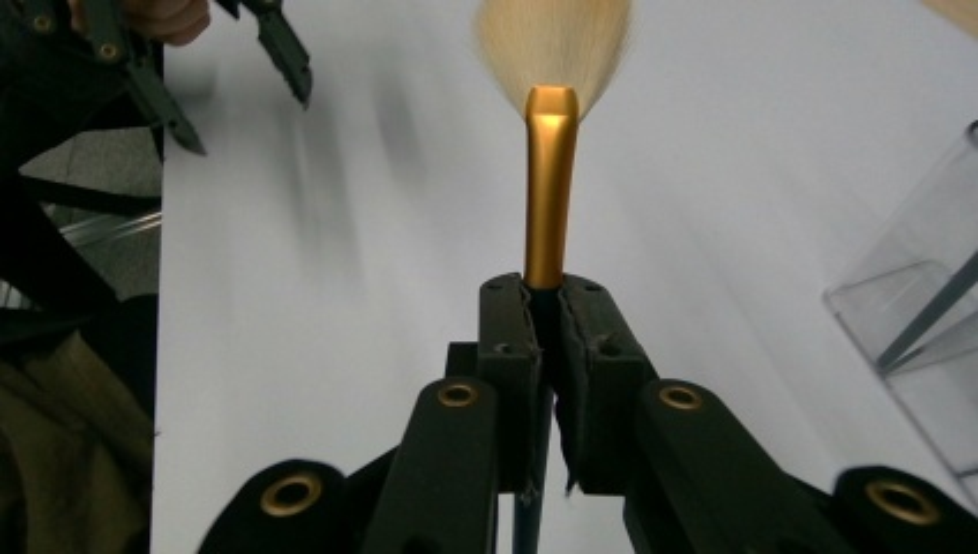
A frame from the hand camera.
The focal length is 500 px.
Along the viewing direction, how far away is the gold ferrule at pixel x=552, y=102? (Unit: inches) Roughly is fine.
Close to 3 inches.
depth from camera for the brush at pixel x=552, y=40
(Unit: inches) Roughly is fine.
Estimated at 3 inches.
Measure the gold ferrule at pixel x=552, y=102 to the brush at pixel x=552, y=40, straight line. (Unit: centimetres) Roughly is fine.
Around 1 centimetre, point to point.
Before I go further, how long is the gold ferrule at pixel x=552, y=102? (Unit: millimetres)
Estimated 37 millimetres.
